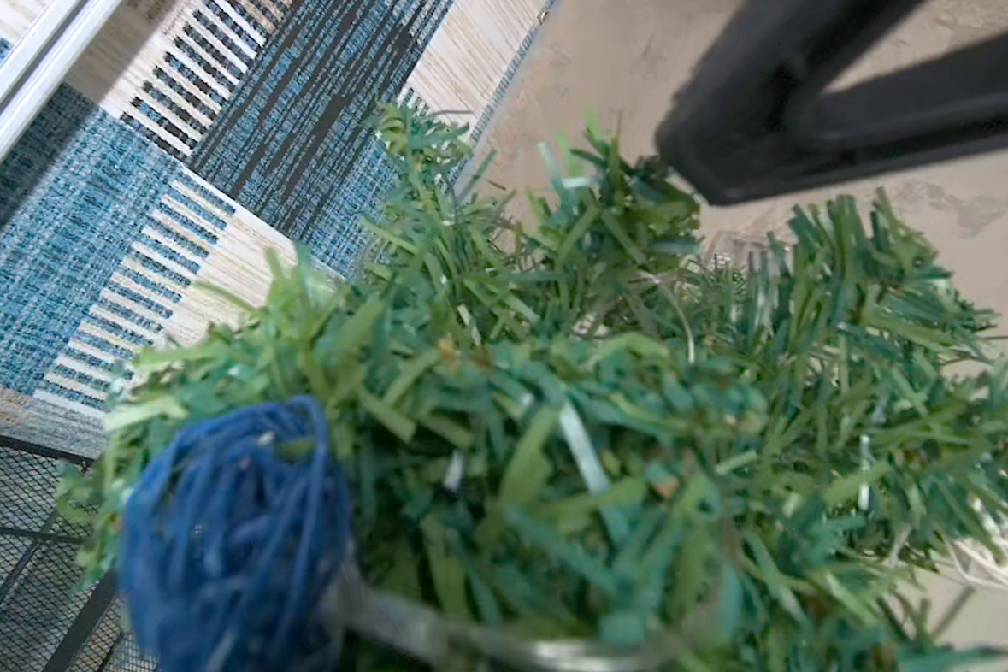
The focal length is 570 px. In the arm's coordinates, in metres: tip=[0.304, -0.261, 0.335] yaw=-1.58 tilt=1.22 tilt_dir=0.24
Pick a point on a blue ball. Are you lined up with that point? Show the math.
Blue ball: at (249, 657)
Going straight down, the gripper lands at: (476, 588)
Error right in the picture ≈ -0.005 m
Error up in the picture ≈ -0.012 m
Picture right, in the arm's axes = (cos(yaw), sin(yaw)) = (cos(-1.58), sin(-1.58)) = (-0.009, -1.000)
Picture up, in the arm's axes = (-sin(yaw), cos(yaw)) = (1.000, -0.009)
Move = error right × picture right + error up × picture up = -0.005 × (-0.009, -1.000) + (-0.012) × (1.000, -0.009) = (-0.012, 0.005) m
Goal = tip + move = (0.304, -0.261) + (-0.012, 0.005) = (0.292, -0.256) m
Distance to move = √((-0.012)² + 0.005²) = 0.013 m
Lined up (within 0.02 m)? 0.013 < 0.02, so yes
